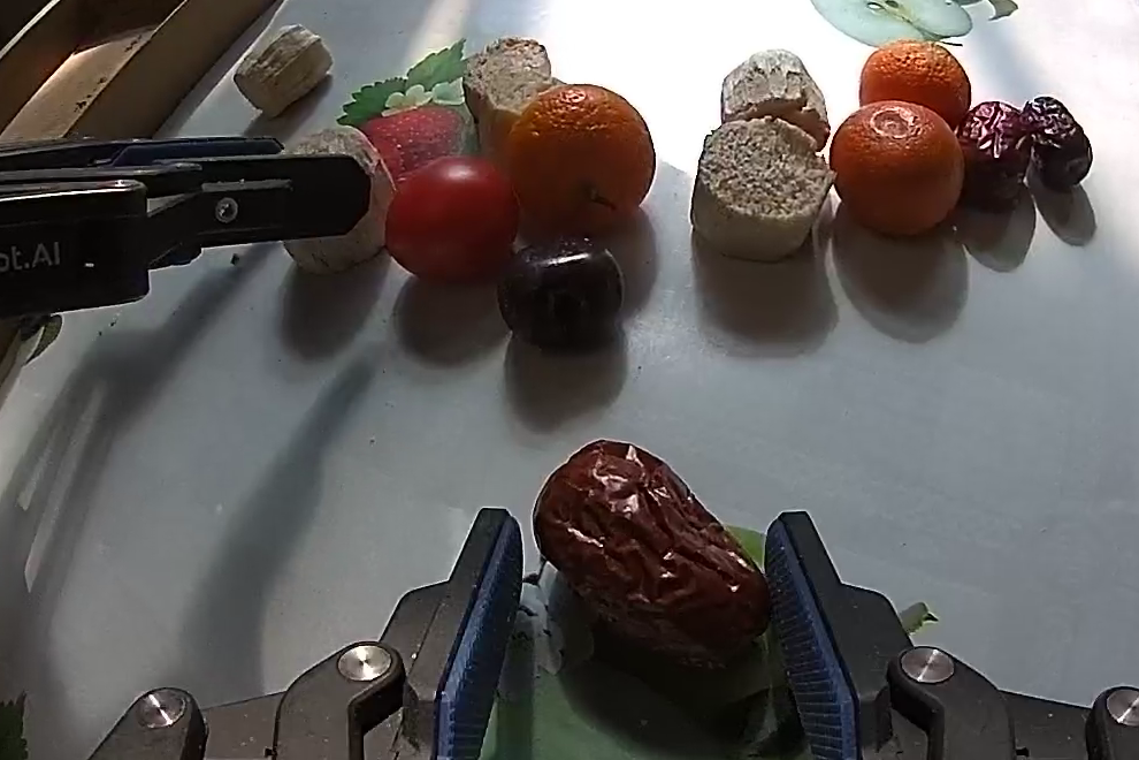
If this camera image were flipped horizontally twice, which side of the wrinkled dark red date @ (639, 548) would the red tomato @ (453, 217) be on: left or right?
(a) right
(b) left
Answer:
b
After trading the spots of the red tomato @ (453, 217) and the wrinkled dark red date, which way would the wrinkled dark red date have moved in the picture, left or right?
(a) right
(b) left
Answer:
b
